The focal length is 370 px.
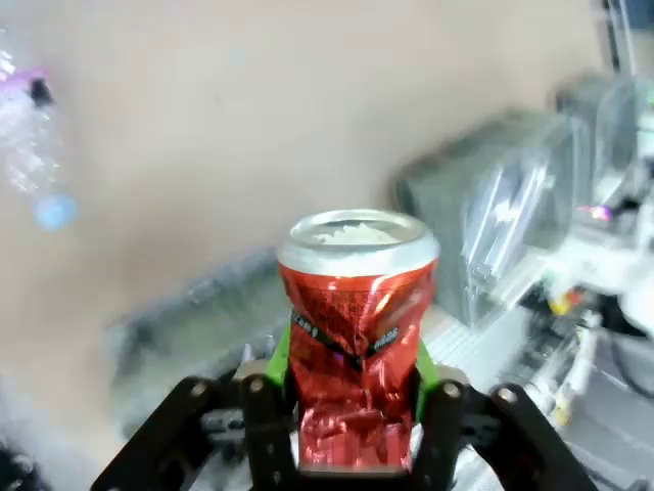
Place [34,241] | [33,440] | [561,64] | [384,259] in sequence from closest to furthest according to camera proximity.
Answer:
[384,259] → [34,241] → [33,440] → [561,64]

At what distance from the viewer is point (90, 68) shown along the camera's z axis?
0.233 metres

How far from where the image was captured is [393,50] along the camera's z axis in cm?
36.1

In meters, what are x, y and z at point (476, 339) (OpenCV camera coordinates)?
(0.375, 0.220, 0.859)

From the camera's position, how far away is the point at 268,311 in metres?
0.294

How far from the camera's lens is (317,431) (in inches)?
4.32

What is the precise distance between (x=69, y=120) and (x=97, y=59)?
0.179 feet

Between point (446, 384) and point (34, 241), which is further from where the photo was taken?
point (34, 241)

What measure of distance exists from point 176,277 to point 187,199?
0.246 feet

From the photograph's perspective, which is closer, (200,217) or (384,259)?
(384,259)

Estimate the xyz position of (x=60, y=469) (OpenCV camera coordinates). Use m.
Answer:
(-0.322, 0.264, 0.306)

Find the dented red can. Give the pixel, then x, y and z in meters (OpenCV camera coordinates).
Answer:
[357, 348], at (0.009, 0.028, 0.104)

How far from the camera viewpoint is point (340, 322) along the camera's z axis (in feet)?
0.335

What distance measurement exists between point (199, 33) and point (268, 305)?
242mm

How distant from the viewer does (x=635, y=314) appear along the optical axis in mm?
628

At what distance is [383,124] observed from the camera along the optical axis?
387 mm

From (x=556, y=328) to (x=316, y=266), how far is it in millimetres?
1245

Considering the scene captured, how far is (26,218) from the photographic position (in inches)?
9.56
